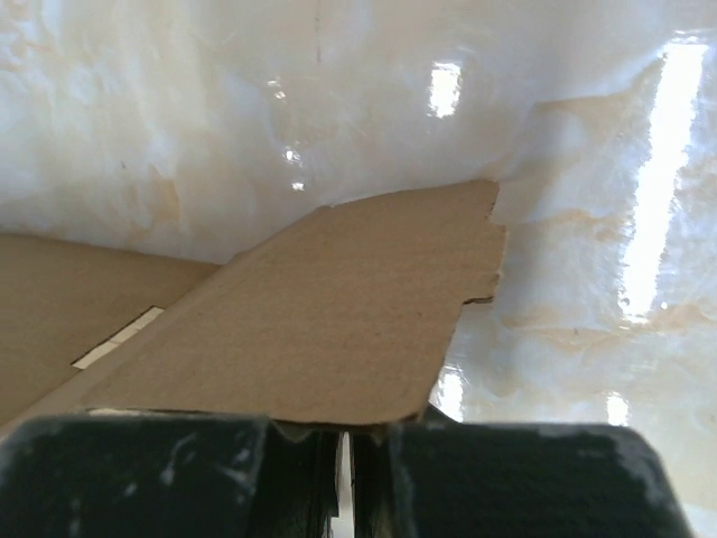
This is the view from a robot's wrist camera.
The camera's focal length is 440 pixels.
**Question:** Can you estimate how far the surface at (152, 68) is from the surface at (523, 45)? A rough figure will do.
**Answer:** Around 11 centimeters.

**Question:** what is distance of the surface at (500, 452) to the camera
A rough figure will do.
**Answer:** Approximately 3 centimeters.

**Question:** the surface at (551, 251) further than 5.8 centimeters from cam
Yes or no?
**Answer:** Yes

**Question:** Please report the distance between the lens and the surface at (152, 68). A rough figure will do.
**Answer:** Roughly 13 centimeters from the viewpoint.

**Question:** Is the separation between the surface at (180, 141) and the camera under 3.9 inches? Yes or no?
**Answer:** No

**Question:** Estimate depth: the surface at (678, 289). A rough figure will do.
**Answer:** Close to 11 centimeters.

